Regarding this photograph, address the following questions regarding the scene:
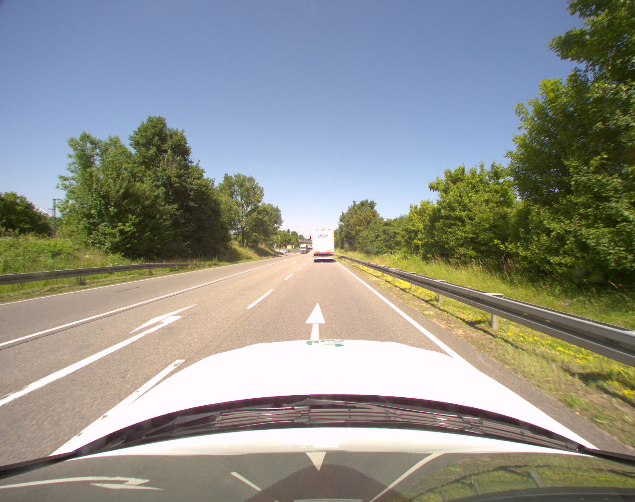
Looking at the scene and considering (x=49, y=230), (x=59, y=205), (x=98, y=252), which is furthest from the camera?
(x=49, y=230)

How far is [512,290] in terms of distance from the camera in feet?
23.1

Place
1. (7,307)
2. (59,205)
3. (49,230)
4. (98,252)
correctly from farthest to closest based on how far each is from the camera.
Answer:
1. (49,230)
2. (59,205)
3. (98,252)
4. (7,307)

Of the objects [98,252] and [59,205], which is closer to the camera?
[98,252]

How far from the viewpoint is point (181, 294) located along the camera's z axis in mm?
8333

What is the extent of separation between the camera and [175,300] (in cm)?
743

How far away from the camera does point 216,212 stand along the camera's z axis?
97.5 feet

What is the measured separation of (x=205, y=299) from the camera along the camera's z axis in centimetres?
746

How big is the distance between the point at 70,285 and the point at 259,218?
37429mm

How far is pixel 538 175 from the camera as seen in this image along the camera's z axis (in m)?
6.89

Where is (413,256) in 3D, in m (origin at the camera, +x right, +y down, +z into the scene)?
(6.90, 0.52, 17.91)

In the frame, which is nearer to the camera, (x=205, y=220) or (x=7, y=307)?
(x=7, y=307)

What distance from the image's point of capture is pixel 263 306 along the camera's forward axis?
6474 millimetres

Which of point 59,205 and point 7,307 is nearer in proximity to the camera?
point 7,307

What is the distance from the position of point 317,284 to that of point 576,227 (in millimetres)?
8101

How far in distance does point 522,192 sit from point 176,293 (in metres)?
12.1

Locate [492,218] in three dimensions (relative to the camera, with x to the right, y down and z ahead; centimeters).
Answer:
(700, -126, 972)

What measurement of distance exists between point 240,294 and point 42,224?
64974 mm

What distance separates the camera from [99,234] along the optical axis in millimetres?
16020

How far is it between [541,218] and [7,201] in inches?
2776

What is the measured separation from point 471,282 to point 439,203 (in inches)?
201

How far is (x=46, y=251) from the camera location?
12743mm

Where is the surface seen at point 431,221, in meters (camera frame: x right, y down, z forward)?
(6.72, -1.71, 14.57)
